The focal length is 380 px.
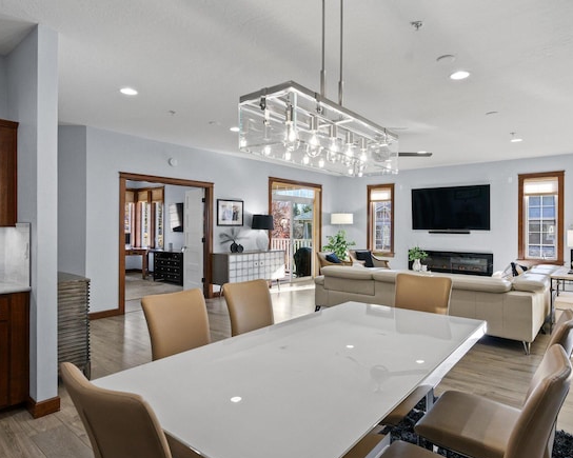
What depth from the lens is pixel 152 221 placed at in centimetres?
1030

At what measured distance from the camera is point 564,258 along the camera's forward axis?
685cm

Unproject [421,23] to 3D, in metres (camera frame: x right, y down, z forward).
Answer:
(0.88, -1.34, 2.47)

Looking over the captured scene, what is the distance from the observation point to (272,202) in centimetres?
833

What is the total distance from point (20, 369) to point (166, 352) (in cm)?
146

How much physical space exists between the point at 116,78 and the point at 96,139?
217cm

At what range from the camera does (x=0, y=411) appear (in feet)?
9.10

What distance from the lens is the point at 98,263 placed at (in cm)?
551

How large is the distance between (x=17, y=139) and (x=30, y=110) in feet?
1.08

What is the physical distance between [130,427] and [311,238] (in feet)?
28.1

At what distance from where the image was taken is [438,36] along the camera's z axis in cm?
263

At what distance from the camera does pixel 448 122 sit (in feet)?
15.8

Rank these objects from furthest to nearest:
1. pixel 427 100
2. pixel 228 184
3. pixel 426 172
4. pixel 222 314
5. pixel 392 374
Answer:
pixel 426 172, pixel 228 184, pixel 222 314, pixel 427 100, pixel 392 374

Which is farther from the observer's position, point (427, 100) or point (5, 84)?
point (427, 100)

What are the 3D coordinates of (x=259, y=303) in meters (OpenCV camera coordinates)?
(-0.18, 0.52, 2.68)

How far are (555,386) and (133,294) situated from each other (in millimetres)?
7555

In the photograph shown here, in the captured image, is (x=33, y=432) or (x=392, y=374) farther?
(x=33, y=432)

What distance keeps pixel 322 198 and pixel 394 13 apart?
7190mm

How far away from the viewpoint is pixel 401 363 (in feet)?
5.39

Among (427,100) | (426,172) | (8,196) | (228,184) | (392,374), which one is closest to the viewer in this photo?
(392,374)

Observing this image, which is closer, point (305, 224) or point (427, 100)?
point (427, 100)

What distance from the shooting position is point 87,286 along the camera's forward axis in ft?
10.9

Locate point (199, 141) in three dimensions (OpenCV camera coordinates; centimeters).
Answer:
(-137, -139, 613)
